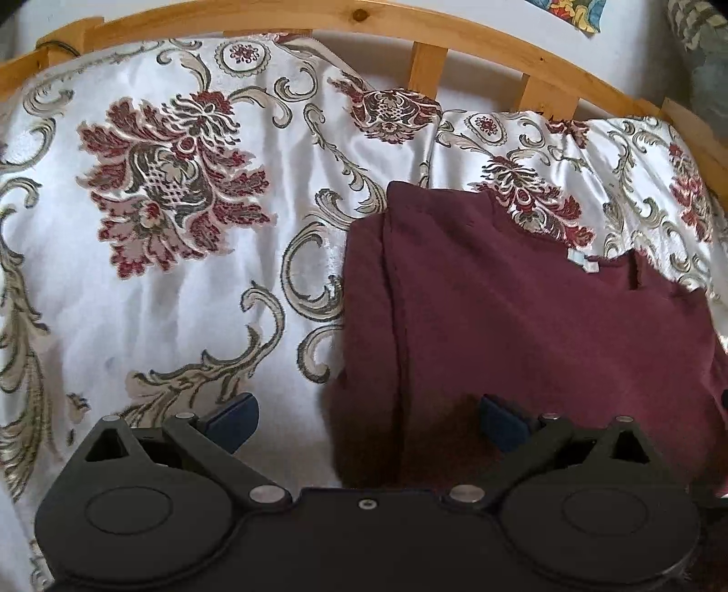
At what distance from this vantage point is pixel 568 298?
24.5cm

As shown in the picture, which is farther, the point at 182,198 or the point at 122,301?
the point at 182,198

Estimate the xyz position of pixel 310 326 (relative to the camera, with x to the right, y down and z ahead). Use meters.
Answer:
(-0.035, 0.007, 0.203)

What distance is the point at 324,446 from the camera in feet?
0.529

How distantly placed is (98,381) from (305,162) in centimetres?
23.5

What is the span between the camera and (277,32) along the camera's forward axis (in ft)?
1.036

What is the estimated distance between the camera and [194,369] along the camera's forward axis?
16.0 cm

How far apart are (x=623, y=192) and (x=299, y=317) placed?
44.5 cm

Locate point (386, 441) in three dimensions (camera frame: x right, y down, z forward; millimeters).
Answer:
(9, 63, 161)

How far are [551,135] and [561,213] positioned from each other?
0.204 metres

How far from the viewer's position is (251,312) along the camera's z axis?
7.63 inches

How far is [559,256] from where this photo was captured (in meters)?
0.276

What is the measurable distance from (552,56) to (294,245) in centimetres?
51.3

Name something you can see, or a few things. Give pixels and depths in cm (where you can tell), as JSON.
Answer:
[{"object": "wooden bed rail", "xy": [364, 22], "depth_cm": 32.3}, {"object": "maroon garment", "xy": [523, 328]}]

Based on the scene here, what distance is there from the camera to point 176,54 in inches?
8.73

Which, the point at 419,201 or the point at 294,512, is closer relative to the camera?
the point at 294,512

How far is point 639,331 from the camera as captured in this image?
243 millimetres

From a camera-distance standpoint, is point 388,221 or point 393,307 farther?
point 388,221
